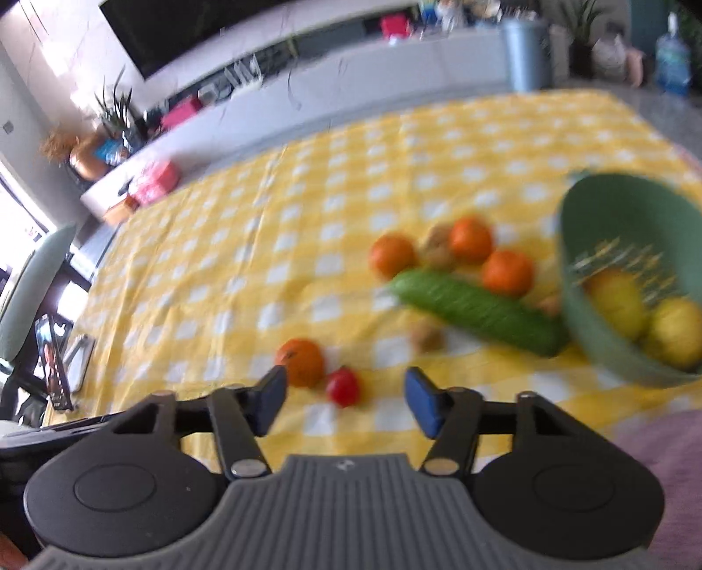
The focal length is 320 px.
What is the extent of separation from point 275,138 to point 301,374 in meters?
1.676

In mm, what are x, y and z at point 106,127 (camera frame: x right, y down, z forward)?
(-1733, -1205, 1659)

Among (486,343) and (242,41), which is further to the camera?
(242,41)

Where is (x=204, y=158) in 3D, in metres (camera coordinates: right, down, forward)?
(-0.865, -0.823, 1.740)

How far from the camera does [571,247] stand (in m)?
0.242

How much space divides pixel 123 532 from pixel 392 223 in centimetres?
36.3

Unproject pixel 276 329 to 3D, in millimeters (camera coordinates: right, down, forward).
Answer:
(-72, 35, 329)

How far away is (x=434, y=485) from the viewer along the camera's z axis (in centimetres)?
5.1

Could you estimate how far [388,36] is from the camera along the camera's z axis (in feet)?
4.339

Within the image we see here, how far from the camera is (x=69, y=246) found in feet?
2.293

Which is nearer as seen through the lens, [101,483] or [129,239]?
[101,483]

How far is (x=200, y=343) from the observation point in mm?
354

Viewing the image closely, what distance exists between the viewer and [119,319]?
443 millimetres

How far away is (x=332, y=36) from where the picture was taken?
1.427m

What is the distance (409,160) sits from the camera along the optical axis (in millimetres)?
428

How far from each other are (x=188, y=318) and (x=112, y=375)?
0.163m

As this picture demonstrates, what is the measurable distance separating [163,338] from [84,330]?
0.953 feet

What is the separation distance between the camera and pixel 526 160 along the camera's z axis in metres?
0.359

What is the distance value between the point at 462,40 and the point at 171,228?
1.568 m

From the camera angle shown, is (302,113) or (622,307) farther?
(302,113)

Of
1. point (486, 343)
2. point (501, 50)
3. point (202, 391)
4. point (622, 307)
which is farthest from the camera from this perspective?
point (501, 50)

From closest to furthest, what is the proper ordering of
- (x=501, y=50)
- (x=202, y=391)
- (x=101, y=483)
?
(x=101, y=483) < (x=202, y=391) < (x=501, y=50)

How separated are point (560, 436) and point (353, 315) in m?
0.253
